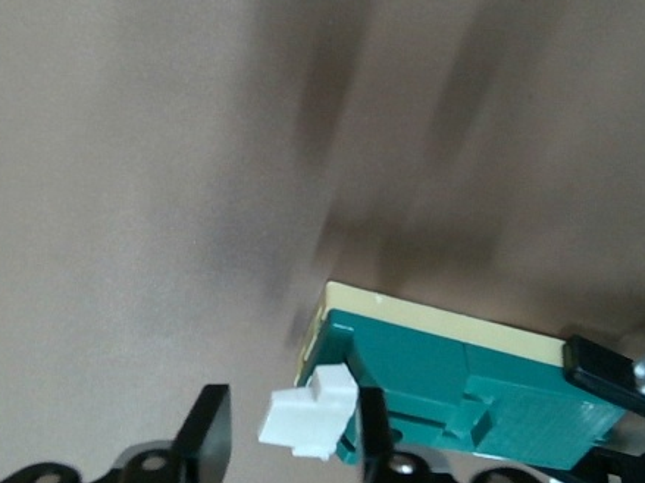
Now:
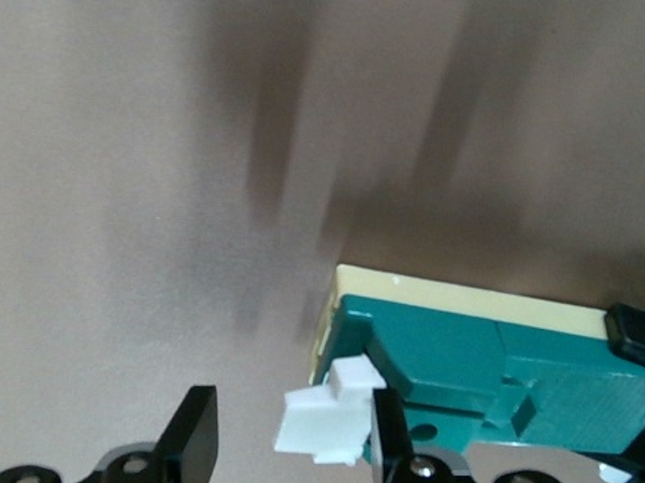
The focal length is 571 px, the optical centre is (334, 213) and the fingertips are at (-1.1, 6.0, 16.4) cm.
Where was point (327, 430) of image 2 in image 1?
[306, 427]
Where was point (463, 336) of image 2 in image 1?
[433, 354]
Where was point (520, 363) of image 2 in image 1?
[482, 382]
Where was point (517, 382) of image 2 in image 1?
[478, 398]
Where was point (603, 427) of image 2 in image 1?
[553, 445]
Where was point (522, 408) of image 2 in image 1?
[481, 422]
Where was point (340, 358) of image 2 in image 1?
[322, 365]
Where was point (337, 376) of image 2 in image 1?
[318, 381]
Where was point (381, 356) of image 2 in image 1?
[358, 365]
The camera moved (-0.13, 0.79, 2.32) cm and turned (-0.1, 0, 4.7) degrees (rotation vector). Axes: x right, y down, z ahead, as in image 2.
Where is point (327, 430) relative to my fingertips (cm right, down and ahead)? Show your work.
Same point in image 1: (306, 427)
Lens distortion: small
Corrected for the turn = (306, 427) rotated by (0.1, 0, -4.7) degrees = (324, 427)
Parallax in x = 324 − 327 = -3 px, too small to triangulate
Depth ≈ 16.2 cm
Right of the camera = (x − centre x) × depth ÷ focal length = (327 − 334) × 16.2 ÷ 571 = -0.2 cm
Down from the camera = (y − centre y) × depth ÷ focal length = (430 − 213) × 16.2 ÷ 571 = 6.2 cm
Offset = (right, down, depth) − fingertips = (-0.2, 6.2, 16.2) − (-1.1, 6.0, 16.4) = (0.9, 0.2, -0.2) cm
Between the fingers? yes
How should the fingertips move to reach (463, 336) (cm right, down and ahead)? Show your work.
Same point in image 1: (433, 354)
Lens distortion: small
Corrected for the turn = (433, 354) rotated by (0.1, 0, -4.7) degrees = (444, 344)
Parallax in x = 444 − 463 = -19 px
Pixels from centre = 444 − 334 = 110 px
Depth = (focal length × move right − pixels from centre × move ahead) ÷ parallax = (571 × (-0.13) − 110 × 2.32) ÷ (-19) = (-74.23 − 255.2) ÷ (-19) = -329.43 ÷ (-19) = 17.3 cm
Right of the camera = (x − centre x) × depth ÷ focal length = (463 − 334) × 17.3 ÷ 571 = 3.9 cm
Down from the camera = (y − centre y) × depth ÷ focal length = (336 − 213) × 17.3 ÷ 571 = 3.7 cm
Offset = (right, down, depth) − fingertips = (3.9, 3.7, 17.3) − (-1.1, 6.0, 16.4) = (5.0, -2.3, 0.9) cm
Between the fingers? no
